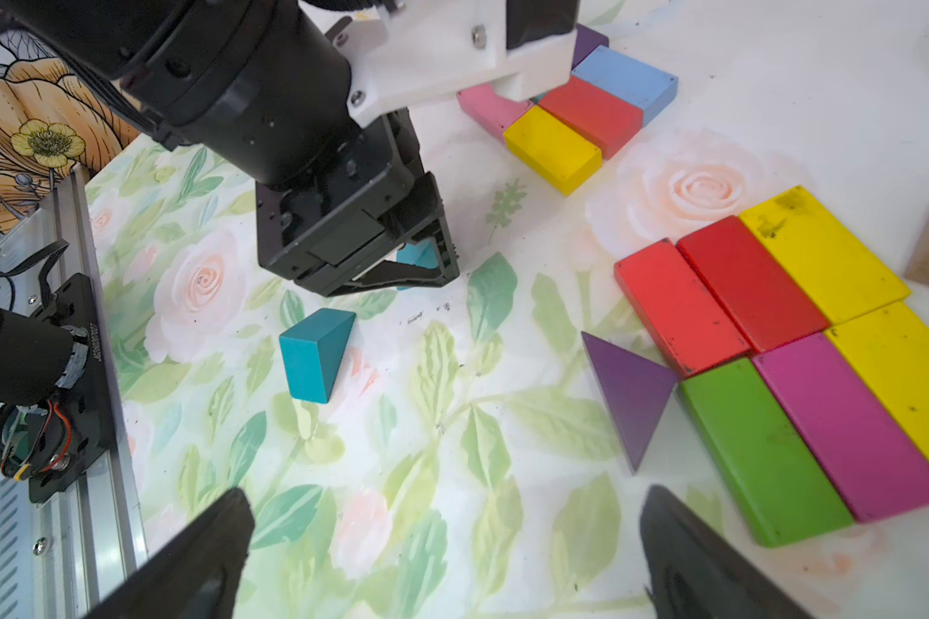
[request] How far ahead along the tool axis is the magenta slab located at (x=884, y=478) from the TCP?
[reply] 1.4 inches.
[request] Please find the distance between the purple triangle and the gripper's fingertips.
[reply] 4.3 inches.
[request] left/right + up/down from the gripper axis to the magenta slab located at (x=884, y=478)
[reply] 6.1 inches right and 1.4 inches down.
